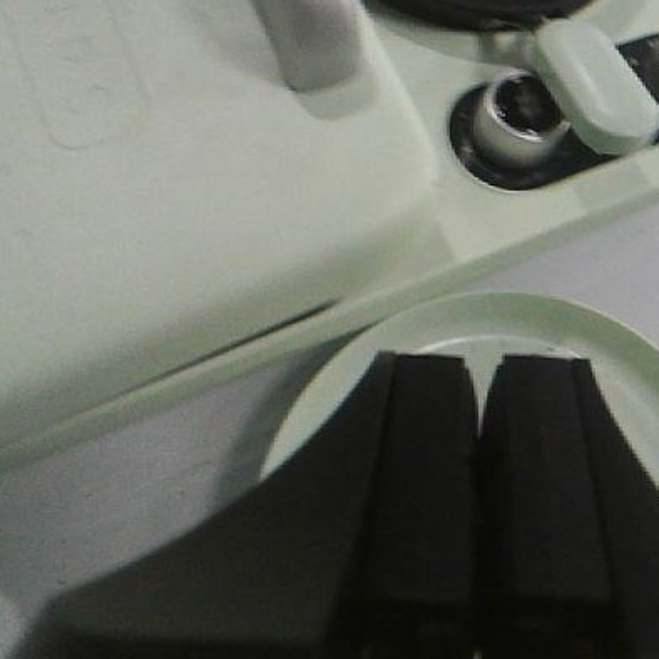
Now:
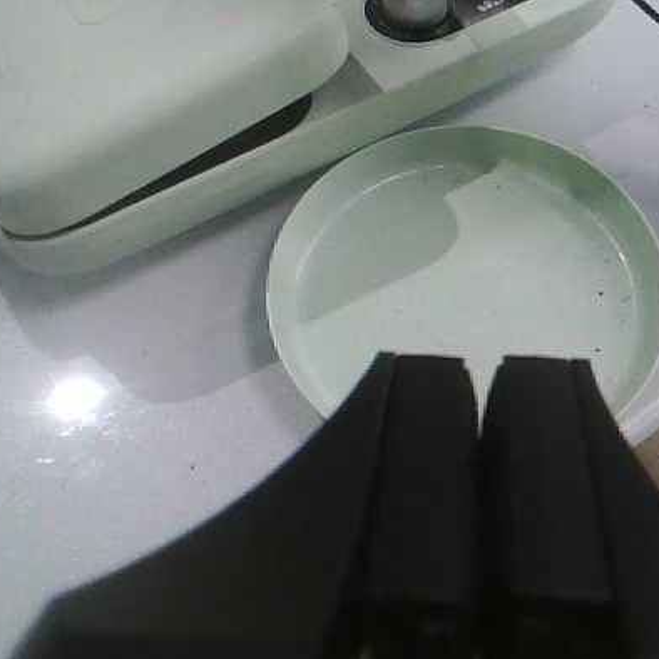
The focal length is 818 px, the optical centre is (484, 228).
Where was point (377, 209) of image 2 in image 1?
hidden
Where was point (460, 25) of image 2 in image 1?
[568, 171]
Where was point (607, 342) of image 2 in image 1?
out of view
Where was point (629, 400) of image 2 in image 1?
out of view
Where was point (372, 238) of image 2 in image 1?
hidden
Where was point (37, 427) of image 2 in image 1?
out of view
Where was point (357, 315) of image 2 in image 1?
hidden
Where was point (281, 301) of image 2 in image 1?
hidden
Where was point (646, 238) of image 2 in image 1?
out of view
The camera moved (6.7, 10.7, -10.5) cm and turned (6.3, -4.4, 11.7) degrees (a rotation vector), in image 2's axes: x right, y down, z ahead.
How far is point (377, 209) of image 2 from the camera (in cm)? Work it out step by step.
Same point in image 1: hidden, so can't triangulate
Estimated depth ~ 41.4 cm
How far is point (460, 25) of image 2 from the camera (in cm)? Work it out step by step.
Same point in image 1: (568, 171)
Lens distortion: small
Without the rotation = (568, 171) rotated by (-6.3, 4.4, -11.7) degrees = (627, 238)
Shift in y = 238 - 25 = 213 px
Pixels from centre = 238 - 228 = 10 px
Depth = (focal length * move down - pixels from centre * move ahead) / shift = (818 * 10.7 - 10 * (-10.5)) / 213 = (8752.6 - (-105)) / 213 = 8857.6 / 213 = 41.6 cm
